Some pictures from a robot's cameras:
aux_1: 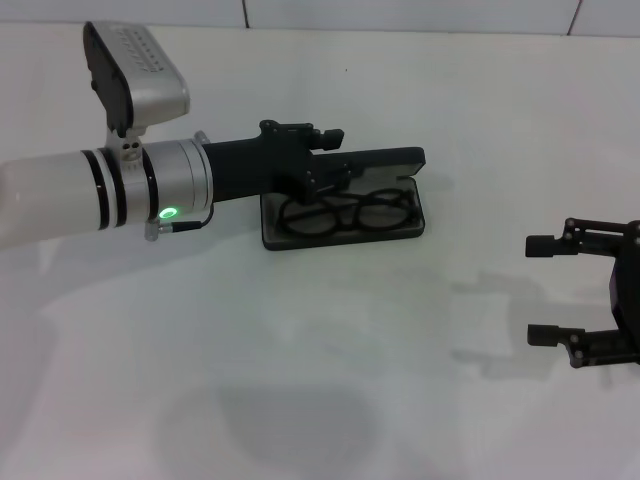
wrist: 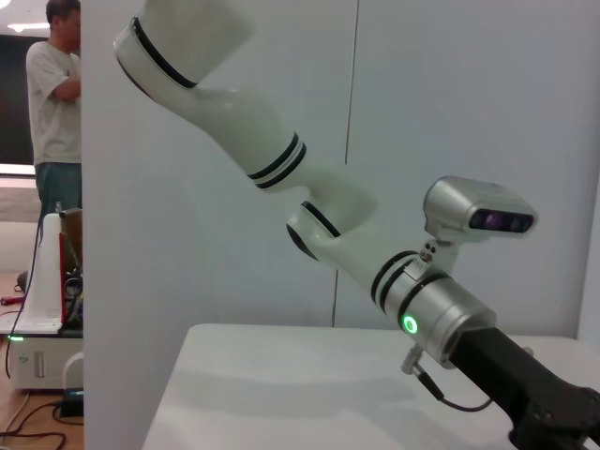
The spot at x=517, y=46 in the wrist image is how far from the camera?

32.4 inches.

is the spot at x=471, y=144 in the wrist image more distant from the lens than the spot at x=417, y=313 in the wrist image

Yep.

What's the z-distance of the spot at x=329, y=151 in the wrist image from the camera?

33.3 inches.

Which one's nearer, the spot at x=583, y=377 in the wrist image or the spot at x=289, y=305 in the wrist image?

The spot at x=583, y=377 in the wrist image.

